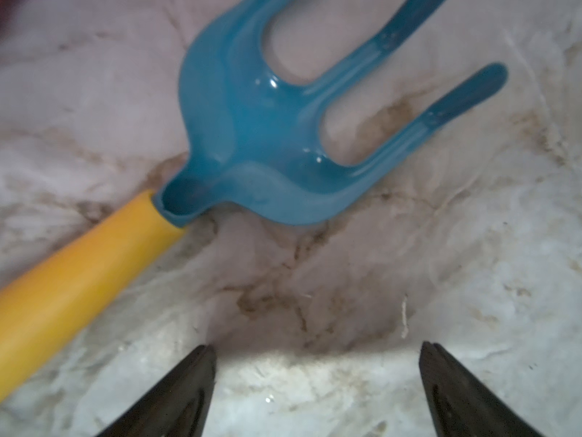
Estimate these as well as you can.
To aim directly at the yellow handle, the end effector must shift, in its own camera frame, up.
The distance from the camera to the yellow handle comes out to 0.068 m.
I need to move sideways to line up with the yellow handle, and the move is 0.080 m left.
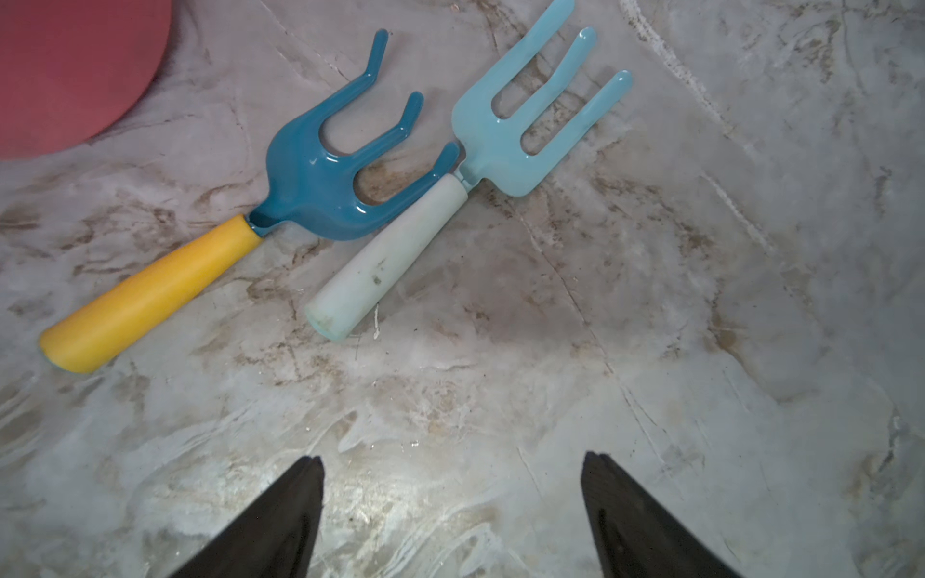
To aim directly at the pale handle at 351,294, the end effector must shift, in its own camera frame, up.
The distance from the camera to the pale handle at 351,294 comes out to 0.161 m.
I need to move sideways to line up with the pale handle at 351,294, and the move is 0.053 m left.
